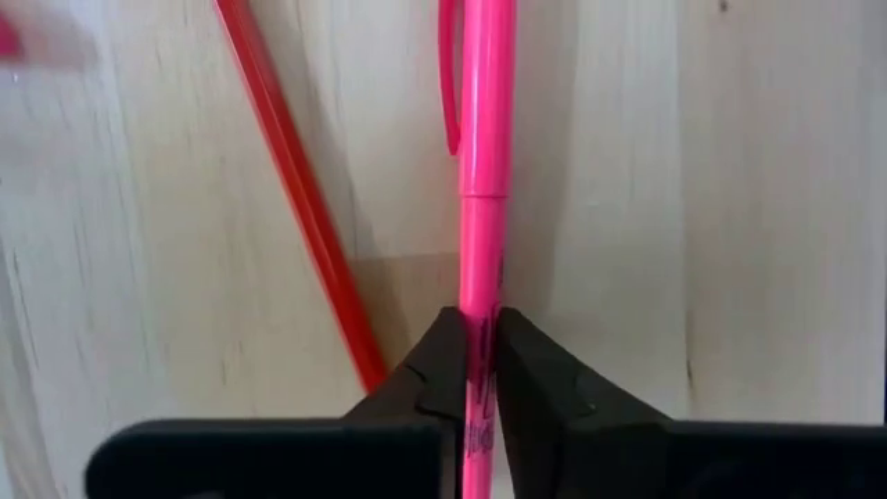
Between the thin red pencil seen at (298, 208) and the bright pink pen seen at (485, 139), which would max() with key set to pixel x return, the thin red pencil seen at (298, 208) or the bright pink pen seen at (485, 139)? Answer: the bright pink pen
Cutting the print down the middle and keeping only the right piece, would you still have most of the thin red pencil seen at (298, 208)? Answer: no
